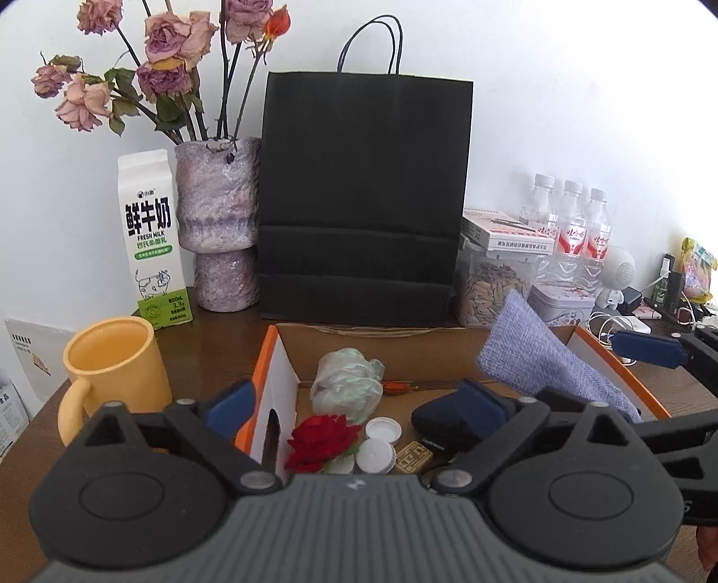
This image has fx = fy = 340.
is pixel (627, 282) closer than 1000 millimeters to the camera yes
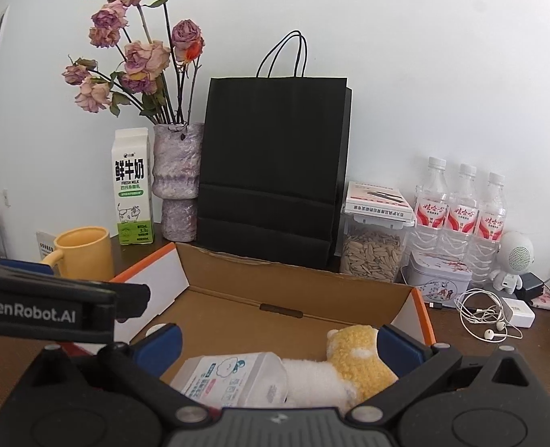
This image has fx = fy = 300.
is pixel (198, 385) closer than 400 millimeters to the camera yes
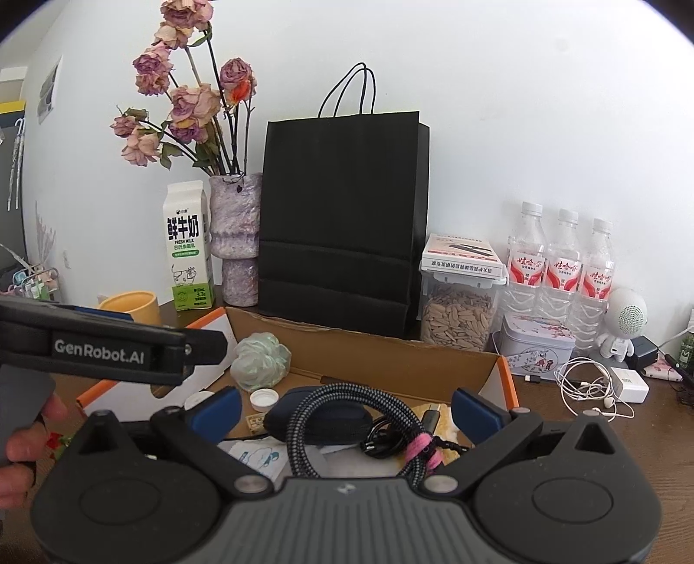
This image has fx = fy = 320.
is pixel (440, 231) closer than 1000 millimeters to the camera yes
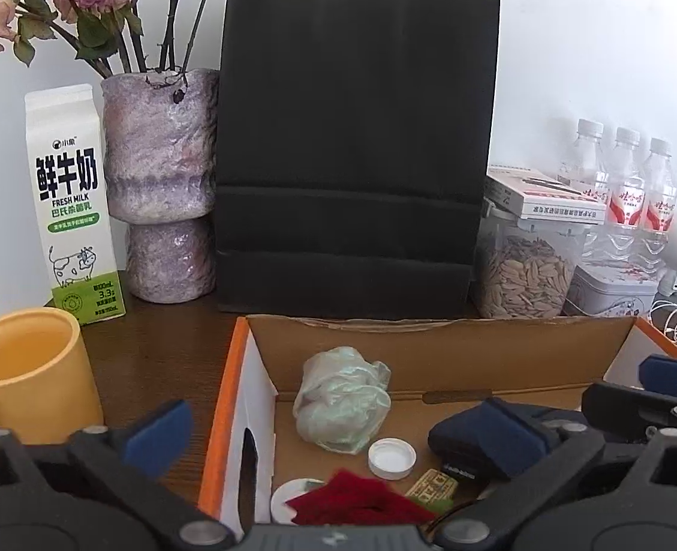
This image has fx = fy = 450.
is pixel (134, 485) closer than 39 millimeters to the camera no
